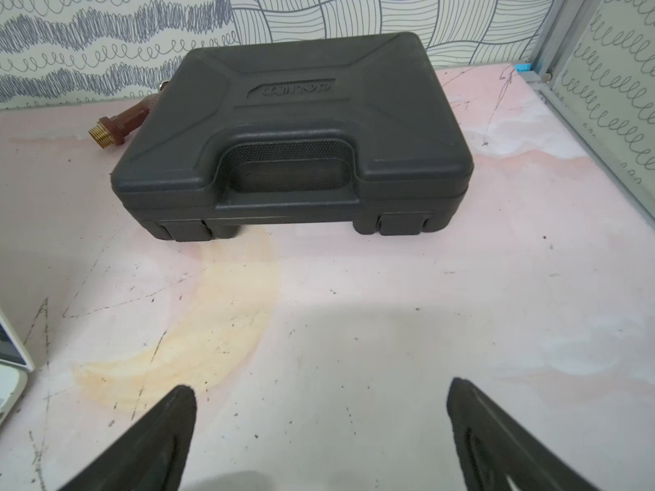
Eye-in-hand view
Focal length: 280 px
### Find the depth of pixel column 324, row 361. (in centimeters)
16.6

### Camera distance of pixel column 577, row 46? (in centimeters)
34.3

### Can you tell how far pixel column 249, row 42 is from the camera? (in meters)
0.342

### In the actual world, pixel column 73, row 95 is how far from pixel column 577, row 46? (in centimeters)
66.7

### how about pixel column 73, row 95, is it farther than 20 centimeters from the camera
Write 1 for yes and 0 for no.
1

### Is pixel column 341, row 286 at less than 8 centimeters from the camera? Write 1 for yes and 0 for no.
0

